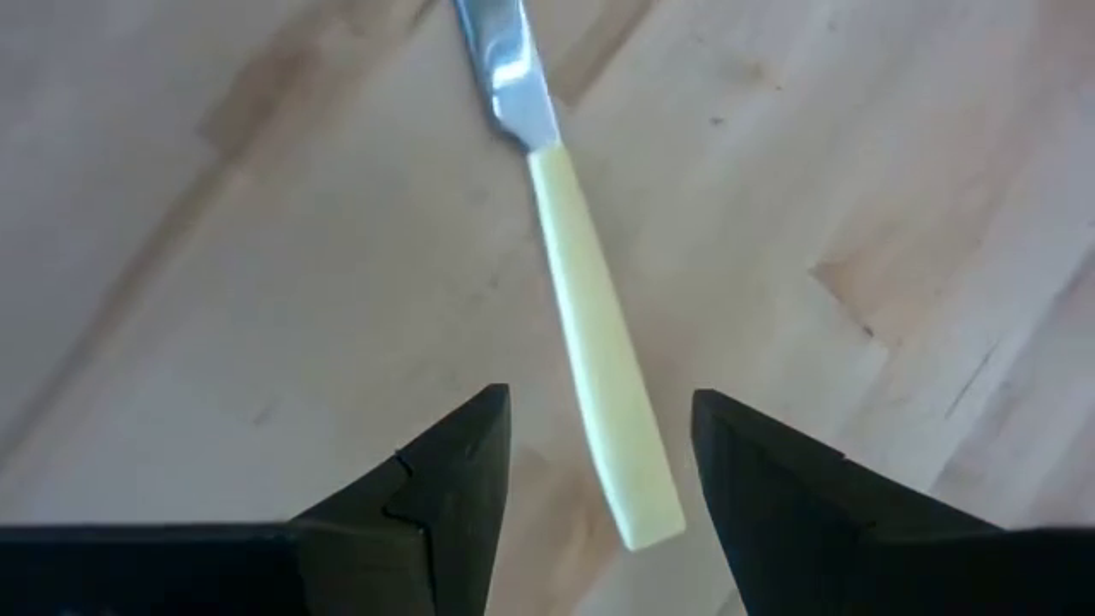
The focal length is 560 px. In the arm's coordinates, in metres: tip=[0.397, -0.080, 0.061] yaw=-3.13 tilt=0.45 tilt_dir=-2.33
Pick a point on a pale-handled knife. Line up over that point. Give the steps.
Pale-handled knife: at (591, 368)
Where the gripper would land: (536, 377)
Gap right in the image ≈ 0.012 m
Gap up in the image ≈ 0.003 m
Image right, in the arm's axes = (cos(yaw), sin(yaw)) = (cos(-3.13), sin(-3.13)) = (-1.000, -0.012)
Image up, in the arm's axes = (-sin(yaw), cos(yaw)) = (0.012, -1.000)
Move = gap right × image right + gap up × image up = 0.012 × (-1.000, -0.012) + 0.003 × (0.012, -1.000) = (-0.012, -0.003) m
Goal = tip + move = (0.397, -0.080) + (-0.012, -0.003) = (0.385, -0.083) m
Length of the move = √((-0.012)² + (-0.003)²) = 0.012 m
Lined up already (within 0.02 m)? 0.012 < 0.02, so yes
